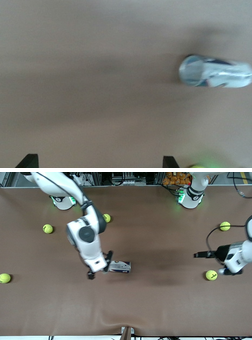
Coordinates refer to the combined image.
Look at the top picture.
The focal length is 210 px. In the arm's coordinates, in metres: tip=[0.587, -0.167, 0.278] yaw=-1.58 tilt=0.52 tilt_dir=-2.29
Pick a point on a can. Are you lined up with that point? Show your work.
Can: pixel (216, 71)
Going straight down, the gripper lands at: (49, 67)
Error right in the picture ≈ 0.383 m
Error up in the picture ≈ -0.054 m
Picture right, in the arm's axes = (cos(yaw), sin(yaw)) = (cos(-1.58), sin(-1.58)) = (-0.009, -1.000)
Picture up, in the arm's axes = (-sin(yaw), cos(yaw)) = (1.000, -0.009)
Move = error right × picture right + error up × picture up = 0.383 × (-0.009, -1.000) + (-0.054) × (1.000, -0.009) = (-0.057, -0.383) m
New position = tip + move = (0.587, -0.167) + (-0.057, -0.383) = (0.530, -0.550) m
Distance to move = √((-0.057)² + (-0.383)²) = 0.387 m
Lined up (within 0.02 m)? 0.387 ≥ 0.02, so no
